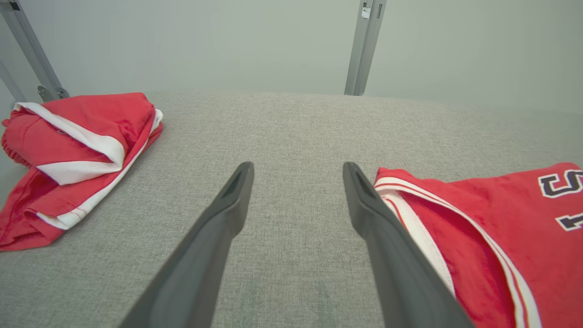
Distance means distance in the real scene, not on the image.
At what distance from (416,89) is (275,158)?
2.292ft

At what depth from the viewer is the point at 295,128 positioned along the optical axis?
30.3 cm

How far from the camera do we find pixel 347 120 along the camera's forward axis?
0.33 meters

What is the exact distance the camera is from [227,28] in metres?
0.63

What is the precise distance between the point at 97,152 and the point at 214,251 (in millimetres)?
227

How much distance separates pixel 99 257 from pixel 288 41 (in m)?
0.66

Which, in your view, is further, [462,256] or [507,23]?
[507,23]

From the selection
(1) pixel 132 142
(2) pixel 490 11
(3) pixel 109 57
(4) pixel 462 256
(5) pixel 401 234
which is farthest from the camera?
(3) pixel 109 57

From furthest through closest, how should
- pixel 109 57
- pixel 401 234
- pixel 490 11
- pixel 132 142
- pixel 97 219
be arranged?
pixel 109 57 > pixel 490 11 > pixel 132 142 > pixel 97 219 > pixel 401 234

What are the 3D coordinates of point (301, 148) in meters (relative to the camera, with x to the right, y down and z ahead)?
(0.010, -0.008, 0.267)

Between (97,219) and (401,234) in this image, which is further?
(97,219)

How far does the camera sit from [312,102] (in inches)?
15.09

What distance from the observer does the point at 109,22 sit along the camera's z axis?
0.62 m

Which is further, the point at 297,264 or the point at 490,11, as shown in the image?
the point at 490,11

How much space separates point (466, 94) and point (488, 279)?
82.4 centimetres

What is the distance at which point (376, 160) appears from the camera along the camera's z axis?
255 mm

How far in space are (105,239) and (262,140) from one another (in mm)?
178

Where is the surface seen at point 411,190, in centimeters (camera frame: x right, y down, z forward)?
(9.6, 2.9, 18.0)

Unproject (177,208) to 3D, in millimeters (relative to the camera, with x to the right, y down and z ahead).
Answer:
(-104, 48, 196)

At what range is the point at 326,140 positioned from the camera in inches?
11.11

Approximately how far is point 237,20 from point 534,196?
710 mm

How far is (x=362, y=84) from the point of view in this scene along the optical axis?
0.74m

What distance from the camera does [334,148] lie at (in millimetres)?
269
